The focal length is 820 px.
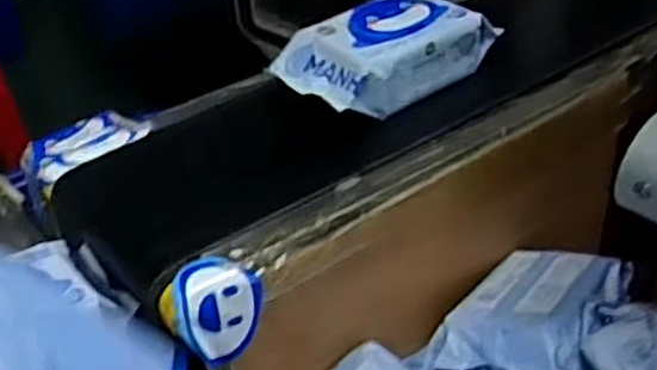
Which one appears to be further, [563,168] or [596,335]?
[563,168]

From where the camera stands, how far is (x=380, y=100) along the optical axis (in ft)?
2.720

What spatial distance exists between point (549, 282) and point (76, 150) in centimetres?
50.9

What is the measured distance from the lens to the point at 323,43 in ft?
2.838

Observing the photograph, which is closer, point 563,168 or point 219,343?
point 219,343

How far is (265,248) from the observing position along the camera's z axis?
0.686 meters

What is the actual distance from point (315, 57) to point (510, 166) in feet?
1.029

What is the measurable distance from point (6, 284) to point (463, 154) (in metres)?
0.586

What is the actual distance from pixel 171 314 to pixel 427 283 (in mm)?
562

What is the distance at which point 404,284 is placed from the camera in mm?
1138

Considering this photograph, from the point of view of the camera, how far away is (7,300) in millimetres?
304

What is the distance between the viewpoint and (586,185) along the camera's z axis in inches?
40.11

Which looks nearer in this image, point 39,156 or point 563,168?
point 39,156

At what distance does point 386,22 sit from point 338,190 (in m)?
0.227

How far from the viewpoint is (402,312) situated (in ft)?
3.775

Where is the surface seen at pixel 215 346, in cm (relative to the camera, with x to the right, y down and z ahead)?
(-9.2, 13.1, 66.0)

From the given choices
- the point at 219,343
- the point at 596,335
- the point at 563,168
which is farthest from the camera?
the point at 563,168

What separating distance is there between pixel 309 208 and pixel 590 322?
0.978 ft

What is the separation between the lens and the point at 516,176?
41.03 inches

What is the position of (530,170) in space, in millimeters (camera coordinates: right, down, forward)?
(238, -17, 1032)

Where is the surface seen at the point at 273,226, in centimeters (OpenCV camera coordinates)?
(-4.8, 3.5, 70.7)

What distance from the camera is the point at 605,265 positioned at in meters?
0.922

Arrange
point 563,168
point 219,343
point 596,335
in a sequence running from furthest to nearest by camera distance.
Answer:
point 563,168, point 596,335, point 219,343
